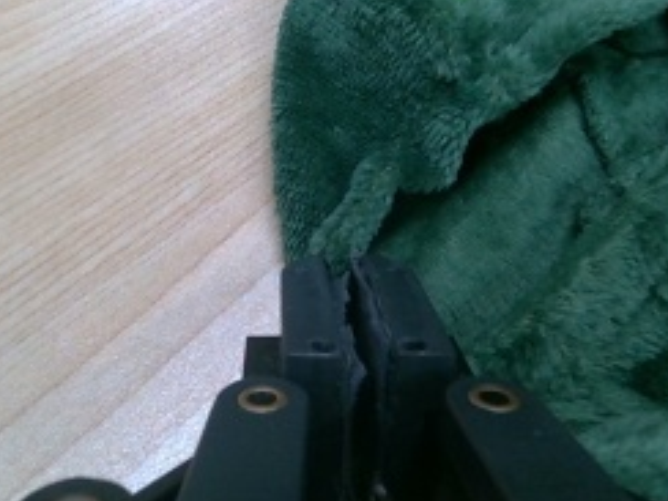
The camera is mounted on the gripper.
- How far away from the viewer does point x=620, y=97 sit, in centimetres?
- That's 11.9 cm.
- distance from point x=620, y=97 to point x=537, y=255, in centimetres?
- Around 3.8 cm, point to point.
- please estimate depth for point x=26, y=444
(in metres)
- 0.100 m or so.
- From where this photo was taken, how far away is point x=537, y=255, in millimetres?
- I'd estimate 106 mm.
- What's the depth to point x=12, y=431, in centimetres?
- Roughly 10.1 cm from the viewpoint.
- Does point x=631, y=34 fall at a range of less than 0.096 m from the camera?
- no
